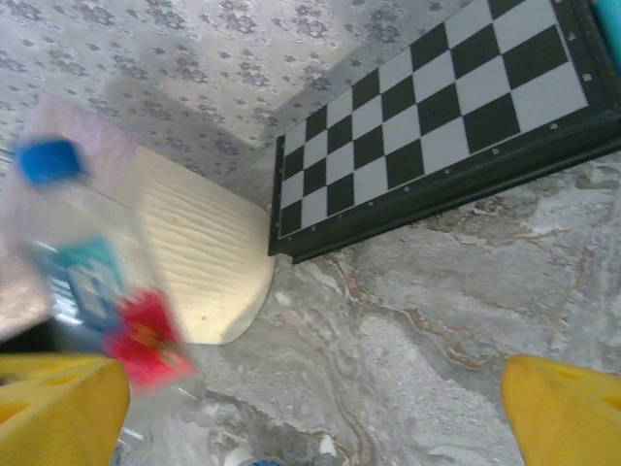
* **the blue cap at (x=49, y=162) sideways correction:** left 13.6 centimetres
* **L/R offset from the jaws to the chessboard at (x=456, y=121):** right 12.2 centimetres
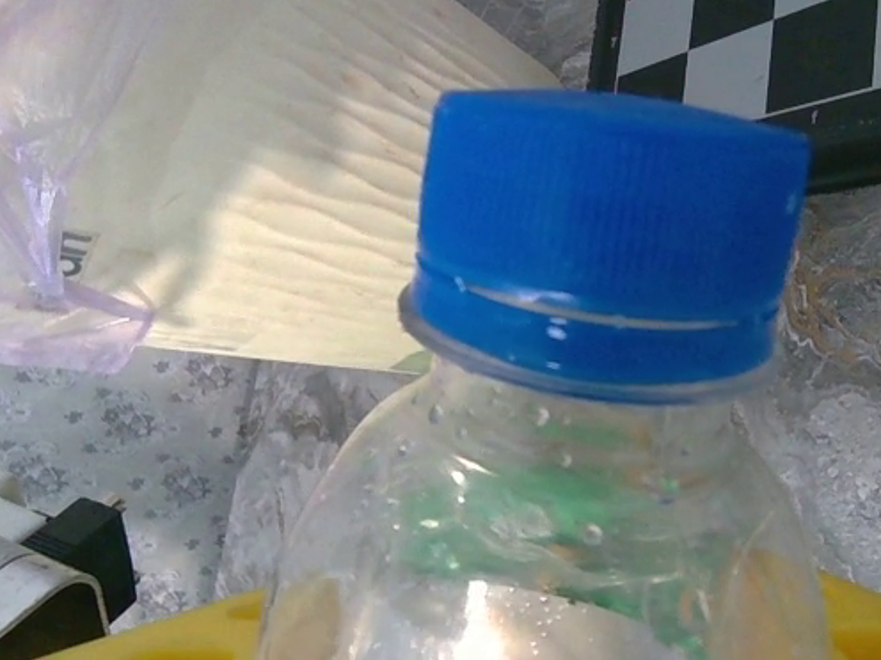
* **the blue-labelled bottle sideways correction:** right 0.2 centimetres
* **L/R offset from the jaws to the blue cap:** right 0.7 centimetres
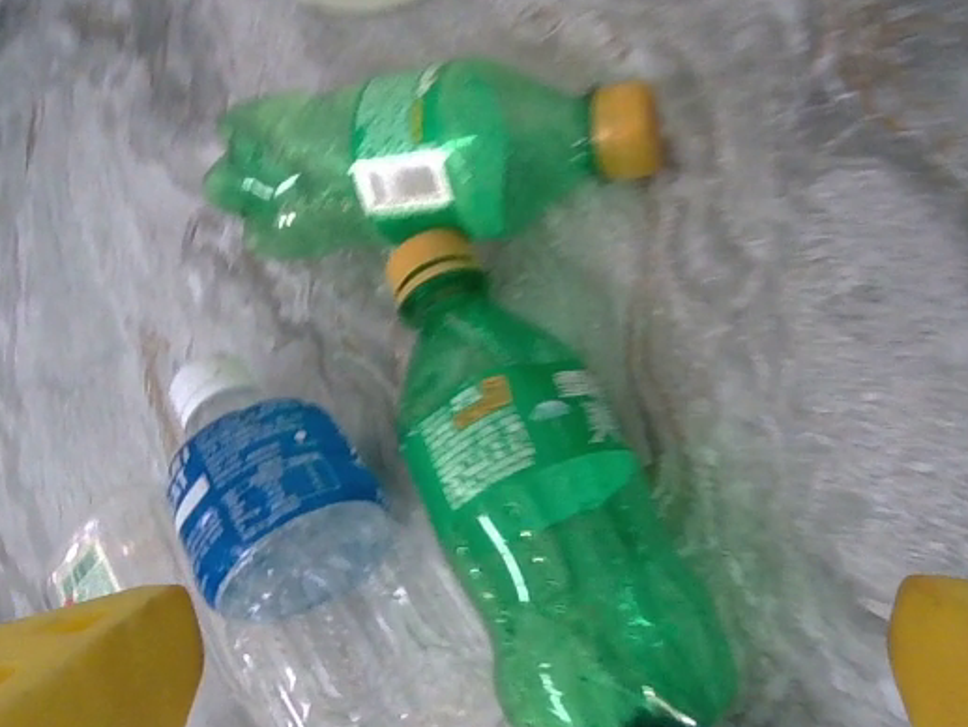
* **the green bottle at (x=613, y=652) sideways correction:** right 1.7 centimetres
